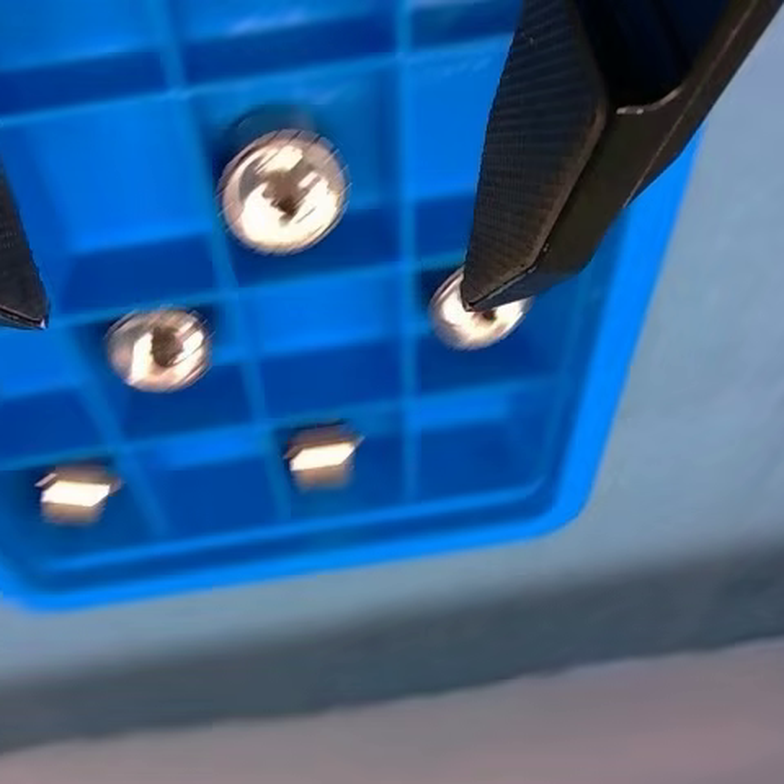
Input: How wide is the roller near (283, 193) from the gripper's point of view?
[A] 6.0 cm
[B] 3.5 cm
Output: B
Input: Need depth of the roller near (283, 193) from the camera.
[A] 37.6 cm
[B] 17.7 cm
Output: B
